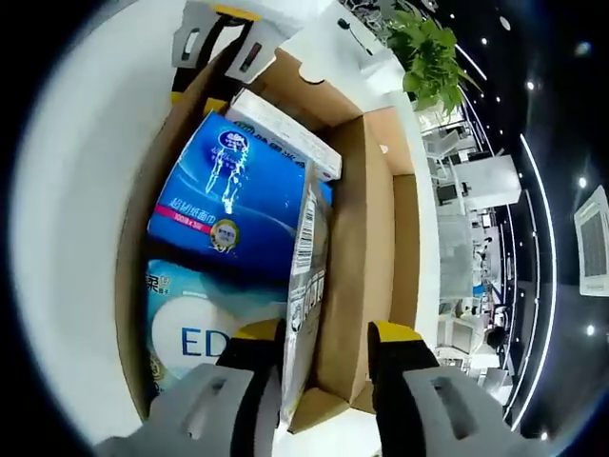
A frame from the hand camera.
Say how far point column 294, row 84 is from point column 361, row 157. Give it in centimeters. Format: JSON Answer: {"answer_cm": 10.0}
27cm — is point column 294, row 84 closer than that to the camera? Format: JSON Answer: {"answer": true}
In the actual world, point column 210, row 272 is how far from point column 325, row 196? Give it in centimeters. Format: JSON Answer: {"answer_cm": 11.7}
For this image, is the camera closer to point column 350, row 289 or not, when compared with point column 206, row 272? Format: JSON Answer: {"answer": false}
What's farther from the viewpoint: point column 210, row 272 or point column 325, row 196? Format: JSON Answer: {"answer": "point column 325, row 196"}
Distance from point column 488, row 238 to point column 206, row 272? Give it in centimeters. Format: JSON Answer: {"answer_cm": 560.5}
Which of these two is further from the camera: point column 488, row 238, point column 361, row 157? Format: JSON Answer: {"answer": "point column 488, row 238"}
